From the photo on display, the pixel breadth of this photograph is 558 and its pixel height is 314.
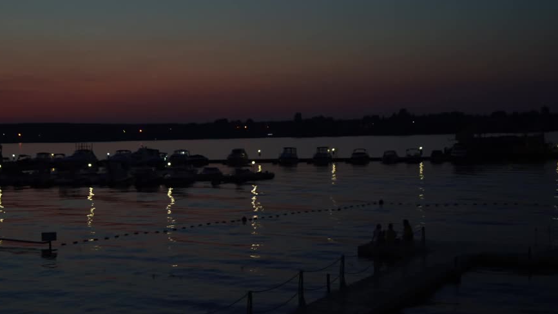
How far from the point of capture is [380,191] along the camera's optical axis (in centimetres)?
7649

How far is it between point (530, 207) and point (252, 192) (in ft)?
97.1

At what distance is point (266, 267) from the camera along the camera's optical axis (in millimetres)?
31439

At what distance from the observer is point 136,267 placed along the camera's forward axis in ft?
103

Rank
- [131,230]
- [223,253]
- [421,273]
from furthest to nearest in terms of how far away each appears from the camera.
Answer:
[131,230] > [223,253] > [421,273]

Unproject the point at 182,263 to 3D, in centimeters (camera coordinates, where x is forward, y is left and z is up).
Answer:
(3250, 472, -519)

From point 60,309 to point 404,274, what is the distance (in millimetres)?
12749

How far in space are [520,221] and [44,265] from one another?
3445 cm

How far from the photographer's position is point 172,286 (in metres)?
27.1

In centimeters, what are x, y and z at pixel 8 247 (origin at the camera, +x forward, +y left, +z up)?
(3674, 1519, -510)

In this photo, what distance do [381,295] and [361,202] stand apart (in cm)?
4244

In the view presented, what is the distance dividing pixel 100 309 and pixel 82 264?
948cm

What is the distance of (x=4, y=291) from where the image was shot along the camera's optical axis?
25.8m

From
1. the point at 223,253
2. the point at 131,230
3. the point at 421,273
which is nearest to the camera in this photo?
the point at 421,273

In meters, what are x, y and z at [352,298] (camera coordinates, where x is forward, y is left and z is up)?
(21.61, -2.34, -4.52)

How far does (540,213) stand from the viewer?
185 ft

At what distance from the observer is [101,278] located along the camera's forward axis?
28839 millimetres

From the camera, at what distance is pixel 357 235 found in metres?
42.7

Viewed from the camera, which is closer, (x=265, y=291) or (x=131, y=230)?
(x=265, y=291)

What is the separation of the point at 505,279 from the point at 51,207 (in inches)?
1736

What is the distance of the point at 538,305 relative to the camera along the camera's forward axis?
24.3 m

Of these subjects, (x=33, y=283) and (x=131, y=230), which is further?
(x=131, y=230)

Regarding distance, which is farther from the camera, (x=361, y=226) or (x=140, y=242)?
(x=361, y=226)
